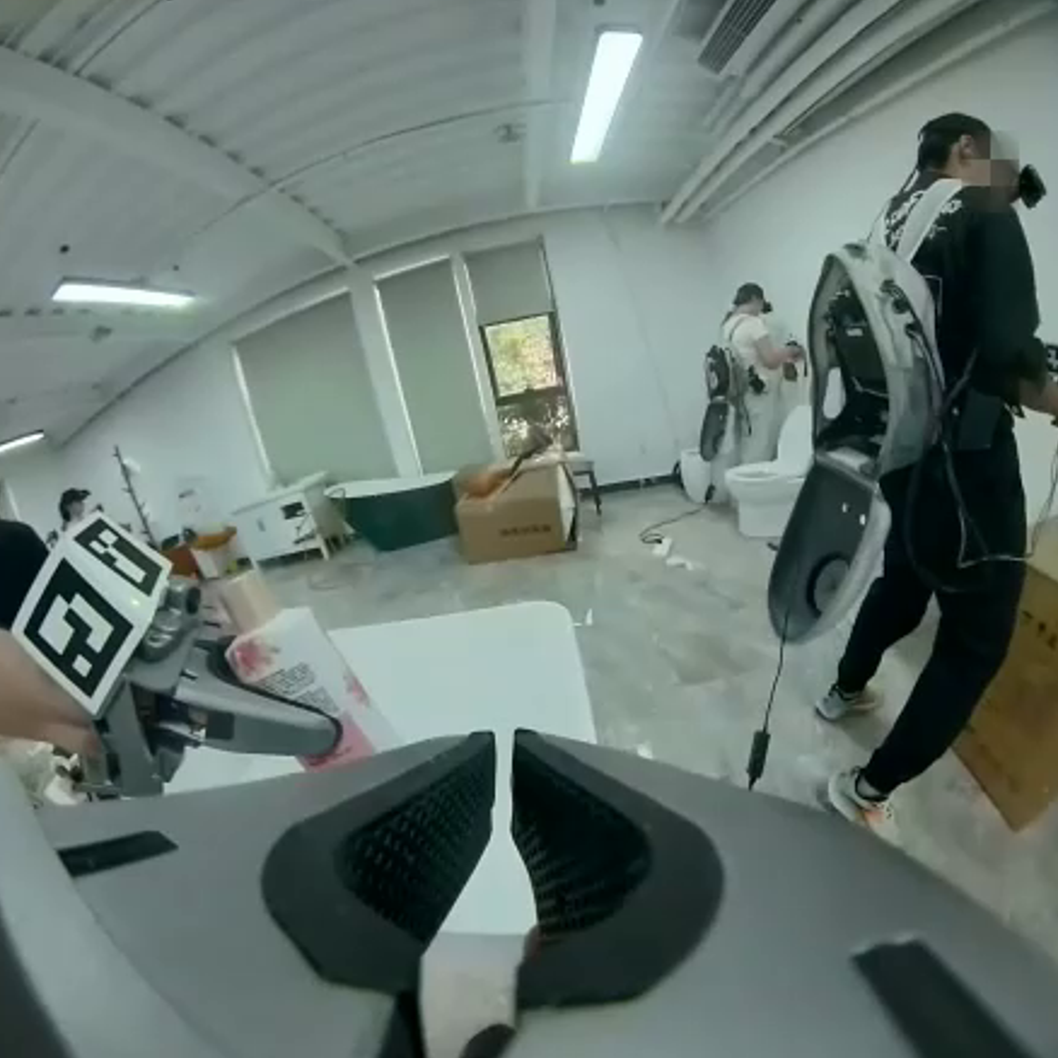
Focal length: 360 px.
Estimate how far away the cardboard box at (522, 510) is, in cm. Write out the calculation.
True span ≈ 79.9 cm
Opposite edges: (460, 522), (576, 501)
Span in the image = √((576 - 460)² + (522 - 501)²) = 118 px
Depth = focal length × true span / span in the image = 360 × 79.9 / 118 = 243.8 cm
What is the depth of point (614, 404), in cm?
332.0
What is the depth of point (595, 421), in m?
3.393
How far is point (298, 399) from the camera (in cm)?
326.4
